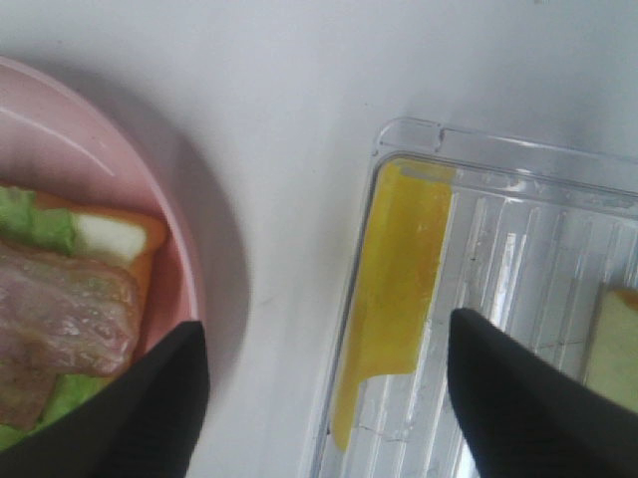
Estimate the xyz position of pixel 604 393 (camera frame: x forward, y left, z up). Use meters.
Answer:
(0.192, -0.109, -0.066)

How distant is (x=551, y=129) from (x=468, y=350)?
0.446ft

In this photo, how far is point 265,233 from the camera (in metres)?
0.21

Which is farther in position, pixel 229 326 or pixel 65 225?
pixel 229 326

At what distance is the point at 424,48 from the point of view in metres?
0.21

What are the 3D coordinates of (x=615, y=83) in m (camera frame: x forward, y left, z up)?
(0.204, -0.120, 0.056)

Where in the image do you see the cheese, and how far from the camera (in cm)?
(396, 279), 20.2 cm

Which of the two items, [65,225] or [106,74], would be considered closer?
[65,225]

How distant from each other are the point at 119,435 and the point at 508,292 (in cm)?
17.7

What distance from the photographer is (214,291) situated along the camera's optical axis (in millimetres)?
218

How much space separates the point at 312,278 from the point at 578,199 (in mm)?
115

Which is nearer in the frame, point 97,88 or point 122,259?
point 122,259

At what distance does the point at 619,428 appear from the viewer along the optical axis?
7.0 cm

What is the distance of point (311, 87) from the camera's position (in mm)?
209

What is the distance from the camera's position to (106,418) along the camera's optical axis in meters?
0.08

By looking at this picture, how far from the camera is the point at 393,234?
198 mm

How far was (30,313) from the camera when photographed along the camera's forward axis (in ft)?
0.61

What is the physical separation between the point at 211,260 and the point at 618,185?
0.511ft
